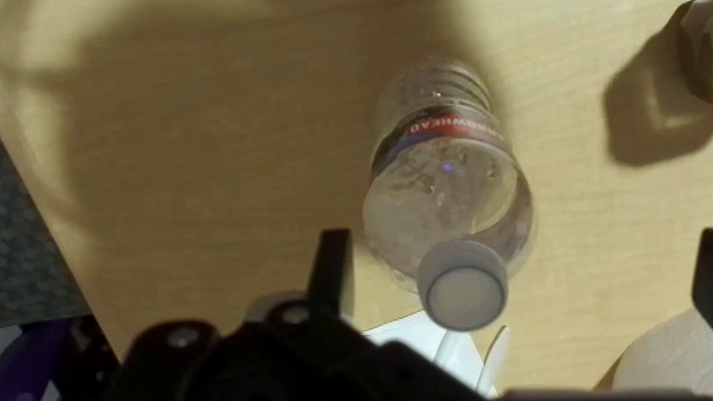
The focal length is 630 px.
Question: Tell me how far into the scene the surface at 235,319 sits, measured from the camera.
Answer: 44.6 centimetres

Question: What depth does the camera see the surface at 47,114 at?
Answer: 39.2 centimetres

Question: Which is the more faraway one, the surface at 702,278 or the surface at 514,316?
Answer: The surface at 514,316

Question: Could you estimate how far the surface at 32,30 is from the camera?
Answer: 37.1 centimetres

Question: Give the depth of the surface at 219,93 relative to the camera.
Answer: 37.8 centimetres

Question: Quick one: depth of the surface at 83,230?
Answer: 42.4 centimetres

